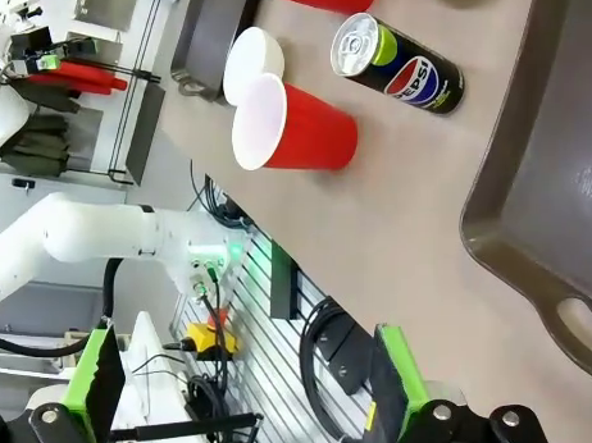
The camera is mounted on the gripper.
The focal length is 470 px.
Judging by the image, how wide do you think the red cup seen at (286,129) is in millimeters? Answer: 79 mm.
